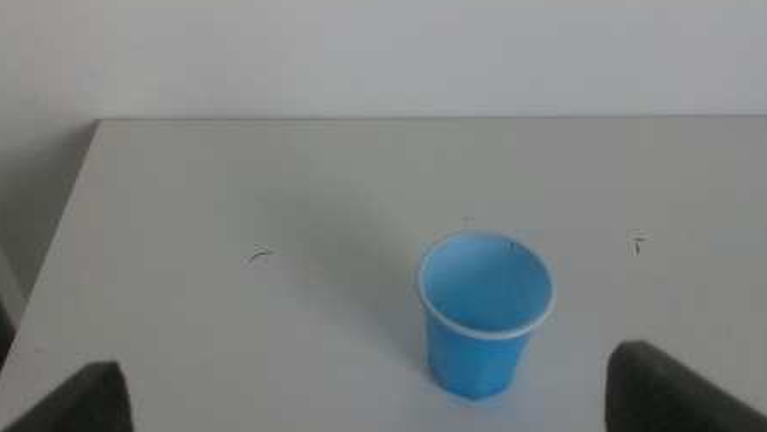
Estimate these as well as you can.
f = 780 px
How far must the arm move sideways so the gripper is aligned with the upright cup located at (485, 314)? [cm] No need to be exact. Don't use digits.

eight centimetres right

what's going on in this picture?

an empty-looking blue cup stands on a pale, lightly marked surface against a light wall, with two dark gripper tips at the bottom corners.

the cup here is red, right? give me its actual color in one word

blue

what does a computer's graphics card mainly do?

renders images for the display

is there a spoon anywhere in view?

no, no spoon

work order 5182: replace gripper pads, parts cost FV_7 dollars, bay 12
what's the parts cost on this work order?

the parts cost is FV_7 dollars.

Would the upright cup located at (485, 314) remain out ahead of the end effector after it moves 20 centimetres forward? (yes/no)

yes

